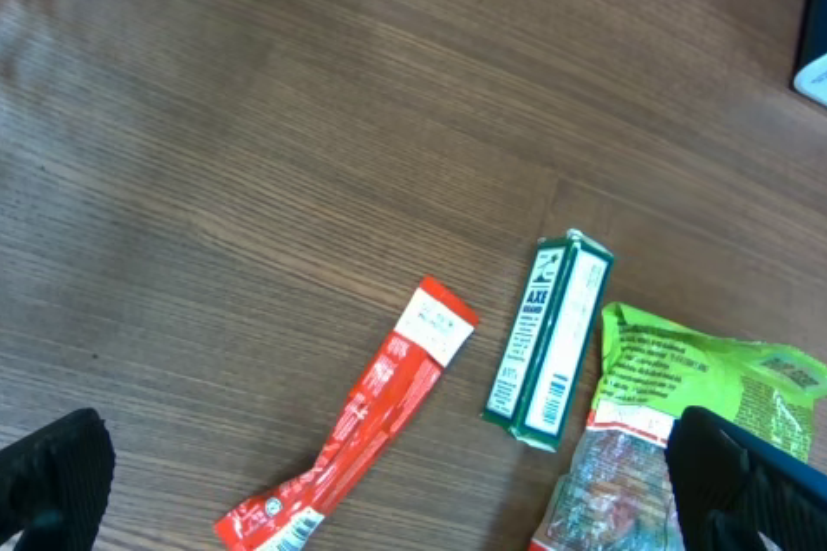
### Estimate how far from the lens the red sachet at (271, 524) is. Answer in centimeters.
23.8 cm

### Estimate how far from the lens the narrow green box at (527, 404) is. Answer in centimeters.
25.3 cm

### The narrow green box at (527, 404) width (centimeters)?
3.5 cm

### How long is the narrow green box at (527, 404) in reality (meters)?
0.097 m

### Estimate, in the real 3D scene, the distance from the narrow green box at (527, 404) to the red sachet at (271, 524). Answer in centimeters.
12.3 cm

